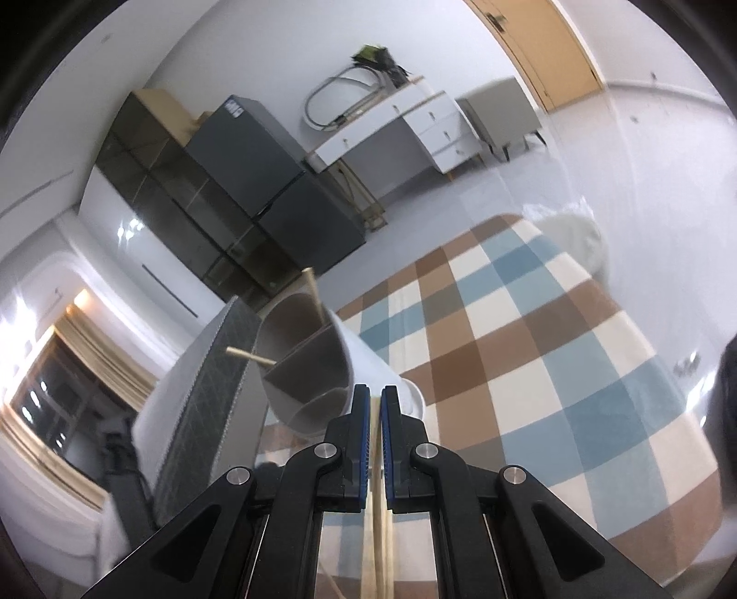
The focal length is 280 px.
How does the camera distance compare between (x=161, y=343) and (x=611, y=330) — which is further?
(x=161, y=343)

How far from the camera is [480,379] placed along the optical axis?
28.7 cm

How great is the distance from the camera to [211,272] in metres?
2.065

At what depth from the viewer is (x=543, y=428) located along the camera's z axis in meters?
0.207

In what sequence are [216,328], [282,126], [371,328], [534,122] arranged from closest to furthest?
[371,328]
[216,328]
[534,122]
[282,126]

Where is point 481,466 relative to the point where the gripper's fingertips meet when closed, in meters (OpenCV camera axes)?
(0.095, 0.097, 0.092)

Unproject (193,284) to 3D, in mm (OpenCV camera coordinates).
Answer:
(-1612, -320, 2118)

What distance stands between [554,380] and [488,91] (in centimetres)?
169.9

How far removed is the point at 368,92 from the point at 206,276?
197.0 cm

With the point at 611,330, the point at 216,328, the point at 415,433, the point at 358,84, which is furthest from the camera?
the point at 358,84

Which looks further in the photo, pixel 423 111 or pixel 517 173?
pixel 423 111

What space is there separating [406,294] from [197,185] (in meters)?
1.999

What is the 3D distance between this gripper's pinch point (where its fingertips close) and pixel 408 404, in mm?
162

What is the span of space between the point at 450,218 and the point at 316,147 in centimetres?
96.0

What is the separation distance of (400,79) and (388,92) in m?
0.154

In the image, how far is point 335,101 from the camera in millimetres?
1643

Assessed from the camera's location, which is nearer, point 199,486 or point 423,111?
point 199,486

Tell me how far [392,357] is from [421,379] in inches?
2.86

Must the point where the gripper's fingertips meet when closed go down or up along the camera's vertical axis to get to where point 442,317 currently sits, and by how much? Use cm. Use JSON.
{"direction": "up", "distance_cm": 4.0}

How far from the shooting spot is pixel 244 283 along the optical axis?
2.153 m

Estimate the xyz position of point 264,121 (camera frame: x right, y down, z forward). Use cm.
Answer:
(-73.8, -131.7, 143.5)

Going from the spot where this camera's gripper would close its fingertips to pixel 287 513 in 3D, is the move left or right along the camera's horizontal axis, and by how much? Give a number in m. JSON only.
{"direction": "left", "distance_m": 0.022}

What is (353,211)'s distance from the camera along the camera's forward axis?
2005 mm

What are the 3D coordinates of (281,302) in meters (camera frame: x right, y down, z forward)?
(-0.097, -0.018, 0.278)

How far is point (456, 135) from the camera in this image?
149.6cm

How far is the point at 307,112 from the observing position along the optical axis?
5.478 ft

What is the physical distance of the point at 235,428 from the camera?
84.8 centimetres
